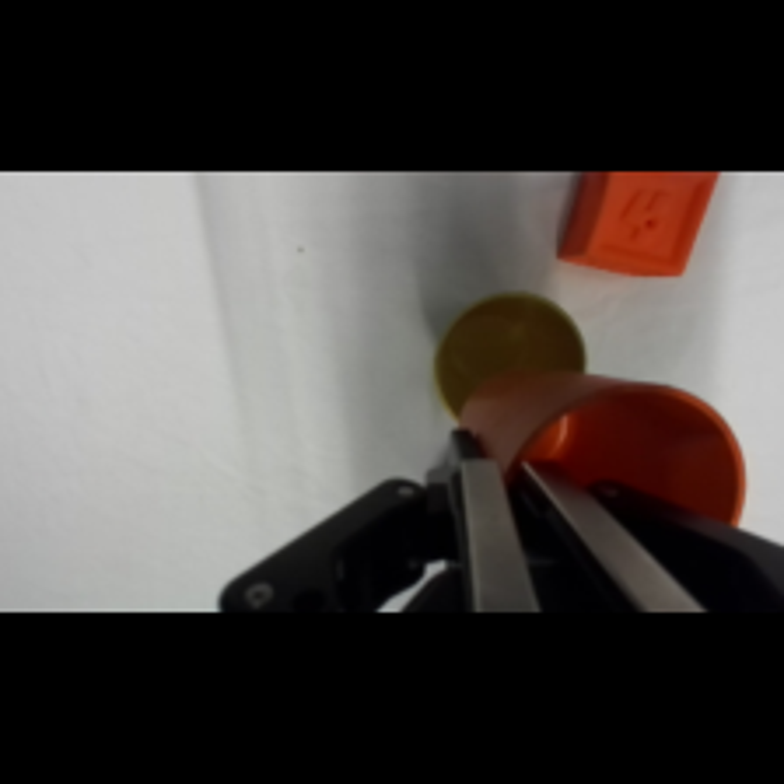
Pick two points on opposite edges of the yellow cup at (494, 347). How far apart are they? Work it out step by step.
True span: about 7.4 cm
Opposite edges: (434, 370), (572, 320)
Apparent span = sqrt((572 - 434)^2 + (370 - 320)^2) = 147 px
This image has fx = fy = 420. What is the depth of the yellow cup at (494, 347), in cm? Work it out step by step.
Distance = focal length * true span / apparent span = 420 * 7.4 / 147 = 21.1 cm
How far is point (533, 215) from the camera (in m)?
0.275
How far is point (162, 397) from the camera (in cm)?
32.7
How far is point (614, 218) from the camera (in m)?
0.230
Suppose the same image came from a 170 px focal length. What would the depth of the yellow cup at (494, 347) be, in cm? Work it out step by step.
Distance = focal length * true span / apparent span = 170 * 7.4 / 147 = 8.6 cm
